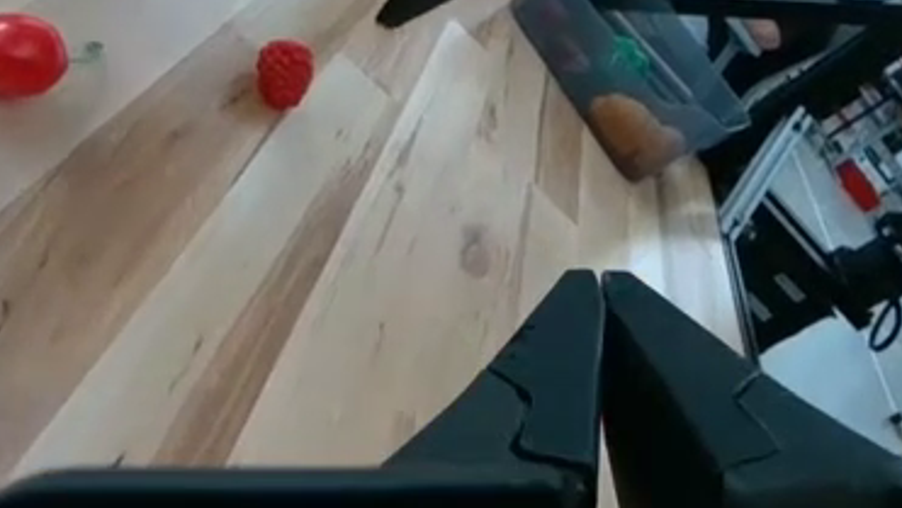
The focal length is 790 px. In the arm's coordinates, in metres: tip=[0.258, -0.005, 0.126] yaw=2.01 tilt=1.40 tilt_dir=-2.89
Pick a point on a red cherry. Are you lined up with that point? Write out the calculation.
Red cherry: pixel (13, 44)
Going straight down, the gripper lands: below the image
Gap right in the image ≈ -0.097 m
Gap up in the image ≈ 0.124 m
Image right, in the arm's axes = (cos(yaw), sin(yaw)) = (cos(2.01), sin(2.01)) = (-0.425, 0.905)
Image up, in the arm's axes = (-sin(yaw), cos(yaw)) = (-0.905, -0.425)
Move = gap right × image right + gap up × image up = -0.097 × (-0.425, 0.905) + 0.124 × (-0.905, -0.425) = (-0.071, -0.140) m
Target = tip + move = (0.258, -0.005) + (-0.071, -0.140) = (0.187, -0.145) m
Distance to move = √((-0.071)² + (-0.140)²) = 0.157 m
Lined up (within 0.02 m)? 0.157 ≥ 0.02, so no
